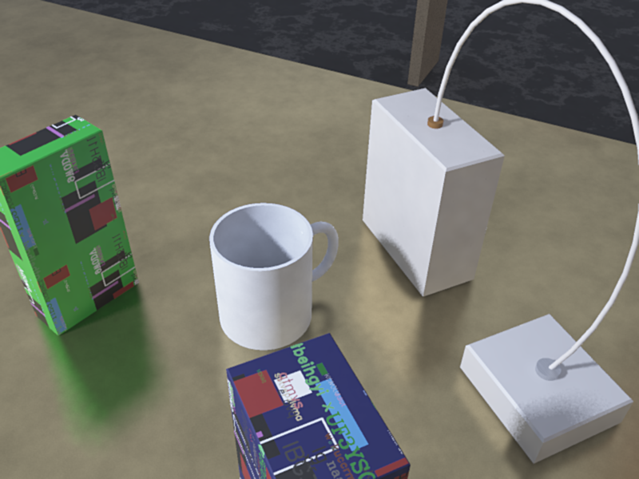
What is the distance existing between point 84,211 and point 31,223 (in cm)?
4.7

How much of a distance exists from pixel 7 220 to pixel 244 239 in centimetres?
20.0

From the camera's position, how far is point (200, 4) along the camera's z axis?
3275 mm

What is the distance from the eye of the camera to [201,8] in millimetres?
3237

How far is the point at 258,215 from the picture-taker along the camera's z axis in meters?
0.586

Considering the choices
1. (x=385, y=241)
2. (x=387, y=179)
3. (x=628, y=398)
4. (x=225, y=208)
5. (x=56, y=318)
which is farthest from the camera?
(x=225, y=208)

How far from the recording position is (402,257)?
2.139 feet

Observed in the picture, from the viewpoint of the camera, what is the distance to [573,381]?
1.709 ft

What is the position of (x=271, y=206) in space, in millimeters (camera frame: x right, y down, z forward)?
(-43, -30, 579)

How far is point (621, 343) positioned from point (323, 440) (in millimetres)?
389

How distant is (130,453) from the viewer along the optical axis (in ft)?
1.650

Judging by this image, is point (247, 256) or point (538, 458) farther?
point (247, 256)

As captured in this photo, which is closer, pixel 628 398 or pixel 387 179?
pixel 628 398

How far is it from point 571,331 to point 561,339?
5.8 cm

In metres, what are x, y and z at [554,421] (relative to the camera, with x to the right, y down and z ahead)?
(0.180, 0.140, 0.492)

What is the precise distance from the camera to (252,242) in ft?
1.986

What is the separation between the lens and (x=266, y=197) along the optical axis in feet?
2.461
